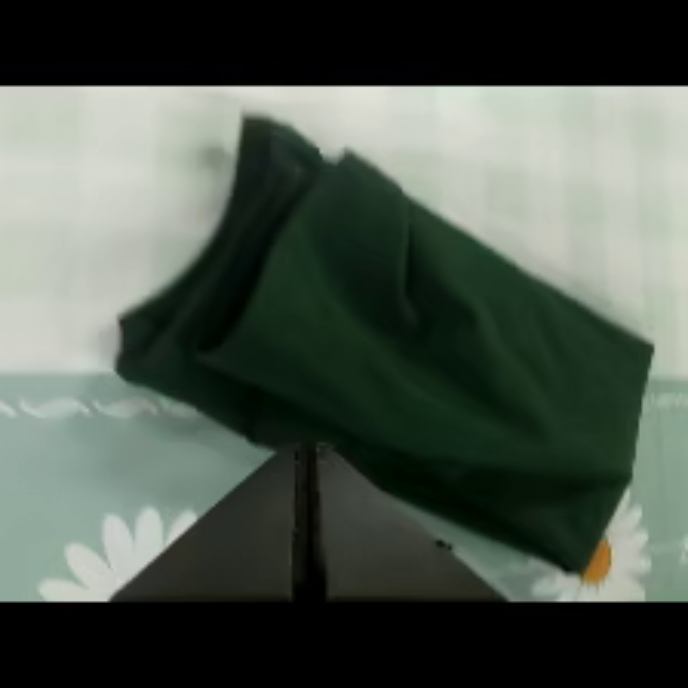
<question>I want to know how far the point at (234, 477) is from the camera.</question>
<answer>That's 398 mm.</answer>
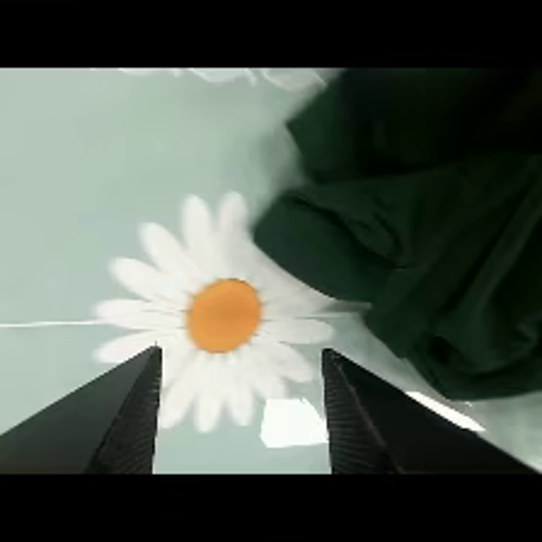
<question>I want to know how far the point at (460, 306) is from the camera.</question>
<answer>That's 296 mm.</answer>
